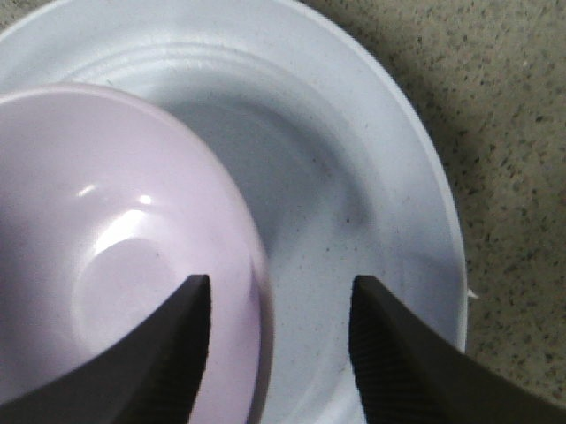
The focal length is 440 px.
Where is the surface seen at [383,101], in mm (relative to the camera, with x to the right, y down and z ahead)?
(33, -32, 143)

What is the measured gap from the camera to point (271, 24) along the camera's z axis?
0.524 ft

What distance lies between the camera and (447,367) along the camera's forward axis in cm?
7.4

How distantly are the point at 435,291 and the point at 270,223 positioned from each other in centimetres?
6.1

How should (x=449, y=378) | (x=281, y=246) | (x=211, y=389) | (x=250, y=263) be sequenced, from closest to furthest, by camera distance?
1. (x=449, y=378)
2. (x=250, y=263)
3. (x=211, y=389)
4. (x=281, y=246)

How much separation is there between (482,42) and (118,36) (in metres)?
0.144

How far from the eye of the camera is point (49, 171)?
0.485 feet

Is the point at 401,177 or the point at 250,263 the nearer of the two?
the point at 250,263

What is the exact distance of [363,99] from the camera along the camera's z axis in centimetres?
14.8

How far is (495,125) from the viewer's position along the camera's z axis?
16.2cm

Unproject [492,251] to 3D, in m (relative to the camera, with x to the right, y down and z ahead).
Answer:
(0.073, 0.019, 0.154)

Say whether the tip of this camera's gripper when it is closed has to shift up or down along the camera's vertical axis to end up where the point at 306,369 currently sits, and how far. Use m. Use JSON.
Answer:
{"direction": "down", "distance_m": 0.028}

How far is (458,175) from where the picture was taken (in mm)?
162

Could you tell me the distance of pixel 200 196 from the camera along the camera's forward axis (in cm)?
13.3

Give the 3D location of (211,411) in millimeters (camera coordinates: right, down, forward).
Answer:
(-21, 64, 132)

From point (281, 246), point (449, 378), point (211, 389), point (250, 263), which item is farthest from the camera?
point (281, 246)

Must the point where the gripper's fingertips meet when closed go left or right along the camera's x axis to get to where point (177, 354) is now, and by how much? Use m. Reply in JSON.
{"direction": "left", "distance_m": 0.021}

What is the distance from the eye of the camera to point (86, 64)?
182 millimetres

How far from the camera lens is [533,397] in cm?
6.6

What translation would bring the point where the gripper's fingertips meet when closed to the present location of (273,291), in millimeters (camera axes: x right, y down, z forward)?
(-4, 3, 34)

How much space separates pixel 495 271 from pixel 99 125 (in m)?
0.137

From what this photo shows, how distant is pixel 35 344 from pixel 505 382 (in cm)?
15.4

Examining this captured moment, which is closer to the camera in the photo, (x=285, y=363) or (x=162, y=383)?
(x=162, y=383)

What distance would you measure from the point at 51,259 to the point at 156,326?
10.0 cm

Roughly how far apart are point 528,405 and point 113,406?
0.190 ft

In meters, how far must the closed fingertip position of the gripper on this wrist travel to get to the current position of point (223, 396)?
0.032

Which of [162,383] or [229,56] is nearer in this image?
[162,383]
